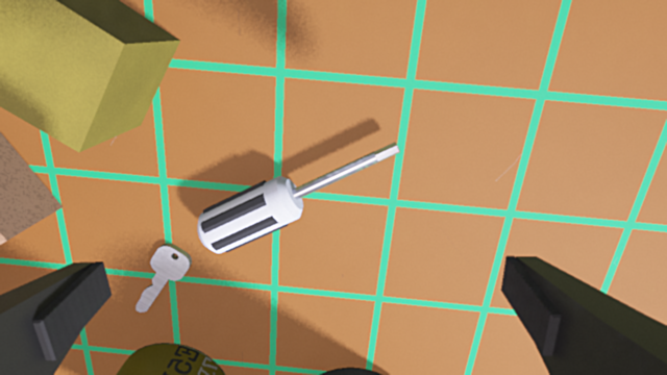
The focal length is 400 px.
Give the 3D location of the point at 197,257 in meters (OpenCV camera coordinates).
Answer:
(-0.071, 0.037, 0.211)

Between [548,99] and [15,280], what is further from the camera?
[15,280]

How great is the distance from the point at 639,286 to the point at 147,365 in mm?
255

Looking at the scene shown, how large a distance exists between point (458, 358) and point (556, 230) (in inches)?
3.52

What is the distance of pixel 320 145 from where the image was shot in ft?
0.604

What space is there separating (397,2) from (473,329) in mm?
168

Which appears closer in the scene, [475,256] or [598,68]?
[598,68]

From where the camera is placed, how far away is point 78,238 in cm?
21.0

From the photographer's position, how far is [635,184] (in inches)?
7.17

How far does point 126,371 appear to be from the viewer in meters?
0.213

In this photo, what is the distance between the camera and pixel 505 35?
0.163 metres

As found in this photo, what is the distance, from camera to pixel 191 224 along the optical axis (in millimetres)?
203

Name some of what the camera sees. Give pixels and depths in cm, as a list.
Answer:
- cube (80,67): 13.4 cm
- key (165,272): 21.1 cm
- screwdriver (270,205): 17.3 cm

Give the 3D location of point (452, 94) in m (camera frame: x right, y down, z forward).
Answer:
(0.051, -0.040, 0.172)

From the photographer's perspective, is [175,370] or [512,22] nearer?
[512,22]

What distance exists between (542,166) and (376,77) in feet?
0.279

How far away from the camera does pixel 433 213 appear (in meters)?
0.193

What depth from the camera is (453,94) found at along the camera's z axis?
17.2 cm
